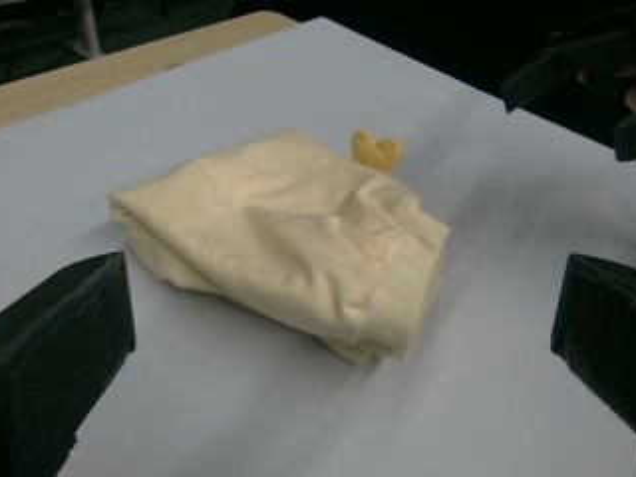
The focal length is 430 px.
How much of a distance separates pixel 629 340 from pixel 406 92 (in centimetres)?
49.0

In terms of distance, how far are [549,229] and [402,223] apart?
0.199 metres

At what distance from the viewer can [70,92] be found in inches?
17.03

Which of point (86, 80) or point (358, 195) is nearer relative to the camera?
point (358, 195)

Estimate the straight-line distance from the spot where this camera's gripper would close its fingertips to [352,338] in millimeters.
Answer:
115

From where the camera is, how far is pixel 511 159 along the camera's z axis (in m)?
0.457

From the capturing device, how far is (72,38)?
175.1cm

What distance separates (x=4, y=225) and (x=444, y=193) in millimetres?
348

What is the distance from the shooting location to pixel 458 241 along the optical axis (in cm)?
35.8

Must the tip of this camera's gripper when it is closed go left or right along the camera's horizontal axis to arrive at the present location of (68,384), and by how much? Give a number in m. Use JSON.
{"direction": "left", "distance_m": 0.044}

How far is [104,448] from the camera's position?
0.683ft

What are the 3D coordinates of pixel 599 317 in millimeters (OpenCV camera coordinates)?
(49, 14, 76)

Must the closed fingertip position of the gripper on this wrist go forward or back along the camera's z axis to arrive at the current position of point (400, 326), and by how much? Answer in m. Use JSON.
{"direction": "forward", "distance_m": 0.102}

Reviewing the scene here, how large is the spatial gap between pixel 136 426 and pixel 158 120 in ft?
0.909

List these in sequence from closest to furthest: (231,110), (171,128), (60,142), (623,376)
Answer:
(623,376), (60,142), (171,128), (231,110)

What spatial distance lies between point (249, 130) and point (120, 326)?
1.156 ft

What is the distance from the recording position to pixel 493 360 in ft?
0.938

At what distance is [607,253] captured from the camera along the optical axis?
382mm

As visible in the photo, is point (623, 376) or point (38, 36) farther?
point (38, 36)

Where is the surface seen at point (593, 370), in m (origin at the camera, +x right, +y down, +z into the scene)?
(0.049, 0.024, 0.078)

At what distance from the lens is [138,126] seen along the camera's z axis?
1.256 feet

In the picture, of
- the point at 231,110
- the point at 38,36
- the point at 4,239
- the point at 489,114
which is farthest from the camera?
the point at 38,36

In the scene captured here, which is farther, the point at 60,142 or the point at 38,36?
the point at 38,36

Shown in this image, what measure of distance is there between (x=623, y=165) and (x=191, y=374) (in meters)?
0.505

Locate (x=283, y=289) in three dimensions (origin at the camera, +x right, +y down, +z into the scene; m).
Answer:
(-0.018, 0.026, 0.224)

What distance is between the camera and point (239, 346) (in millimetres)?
259

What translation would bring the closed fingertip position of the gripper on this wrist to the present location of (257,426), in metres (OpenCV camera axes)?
(-0.038, 0.093, 0.116)
